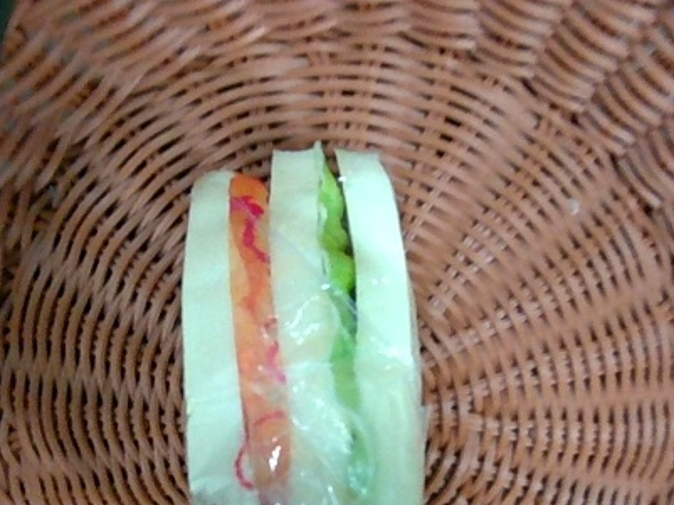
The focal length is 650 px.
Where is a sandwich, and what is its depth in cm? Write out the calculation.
Location: (301, 403)
Opposite edges: (186, 428), (423, 420)
Size in pixels = √((423 − 186)² + (428 − 420)²) = 237 px
Physical size ≈ 4.4 cm
Distance = focal length × physical size ÷ size in pixels = 650 × 4.4 ÷ 237 = 12.1 cm
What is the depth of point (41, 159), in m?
0.18
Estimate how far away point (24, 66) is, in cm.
16.3
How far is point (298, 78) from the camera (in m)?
0.19
